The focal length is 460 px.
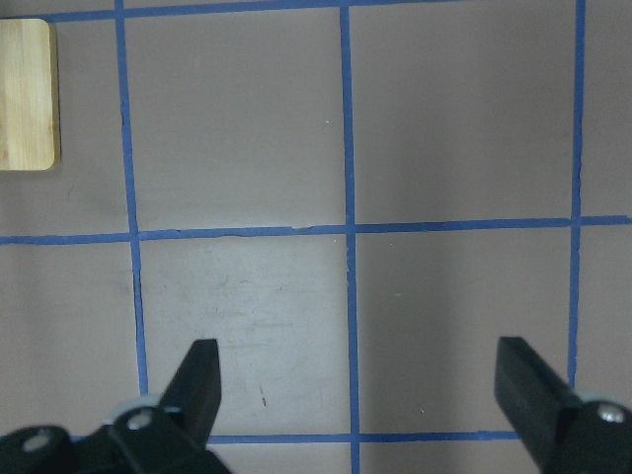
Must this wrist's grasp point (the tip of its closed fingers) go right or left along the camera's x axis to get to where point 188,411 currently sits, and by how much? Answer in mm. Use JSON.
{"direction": "left", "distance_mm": 45}

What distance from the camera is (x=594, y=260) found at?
49.6 cm

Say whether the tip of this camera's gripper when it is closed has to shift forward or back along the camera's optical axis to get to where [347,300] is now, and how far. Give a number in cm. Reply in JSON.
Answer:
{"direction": "forward", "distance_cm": 35.1}

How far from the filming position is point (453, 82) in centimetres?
48.3

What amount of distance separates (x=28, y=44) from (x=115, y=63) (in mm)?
92

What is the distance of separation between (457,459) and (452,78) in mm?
421

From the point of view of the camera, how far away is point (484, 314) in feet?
1.66

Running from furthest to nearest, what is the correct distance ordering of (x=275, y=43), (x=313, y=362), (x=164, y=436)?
(x=313, y=362) > (x=275, y=43) > (x=164, y=436)

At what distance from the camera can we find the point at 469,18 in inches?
18.74

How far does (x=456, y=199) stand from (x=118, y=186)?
0.37 m

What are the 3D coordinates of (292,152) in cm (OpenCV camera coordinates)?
(-3.4, -8.9, 49.6)

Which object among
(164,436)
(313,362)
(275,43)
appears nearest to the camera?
(164,436)

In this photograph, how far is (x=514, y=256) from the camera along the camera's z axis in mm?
499

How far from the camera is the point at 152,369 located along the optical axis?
52.7 cm

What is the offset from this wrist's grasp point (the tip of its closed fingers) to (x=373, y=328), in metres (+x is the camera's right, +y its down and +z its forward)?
(0.044, 0.064, 0.353)

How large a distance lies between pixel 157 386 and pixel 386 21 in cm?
47.4

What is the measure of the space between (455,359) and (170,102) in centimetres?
42.0

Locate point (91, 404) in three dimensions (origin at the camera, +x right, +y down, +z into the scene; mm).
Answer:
(-270, 196, 534)

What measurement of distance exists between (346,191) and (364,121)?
0.08 m

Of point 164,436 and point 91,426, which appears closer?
point 164,436

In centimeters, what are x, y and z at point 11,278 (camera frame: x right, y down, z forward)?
(-35.5, 4.9, 52.2)

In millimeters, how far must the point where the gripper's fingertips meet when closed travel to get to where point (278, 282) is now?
358

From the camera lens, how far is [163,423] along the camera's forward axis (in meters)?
0.10

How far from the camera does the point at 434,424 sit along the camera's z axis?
52.1 centimetres

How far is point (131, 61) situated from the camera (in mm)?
493

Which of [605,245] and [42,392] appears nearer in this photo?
[605,245]
